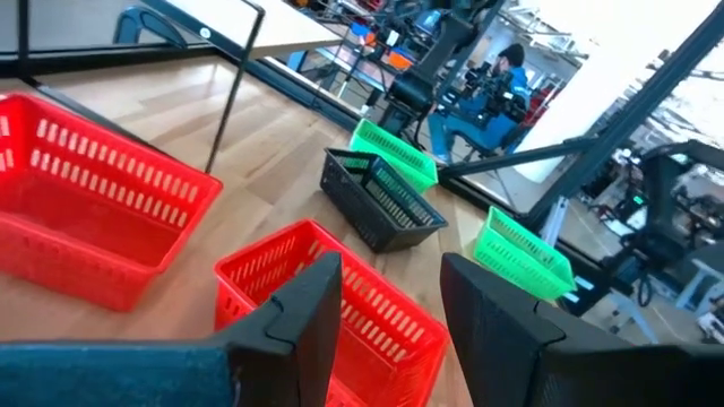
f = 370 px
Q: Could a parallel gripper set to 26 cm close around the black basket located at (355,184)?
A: Yes.
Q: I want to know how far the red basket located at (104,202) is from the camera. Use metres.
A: Roughly 0.29 m.
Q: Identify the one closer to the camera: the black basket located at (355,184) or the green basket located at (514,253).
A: The closer one is the black basket.
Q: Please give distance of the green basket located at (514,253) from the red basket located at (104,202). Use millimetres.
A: Looks like 507 mm.
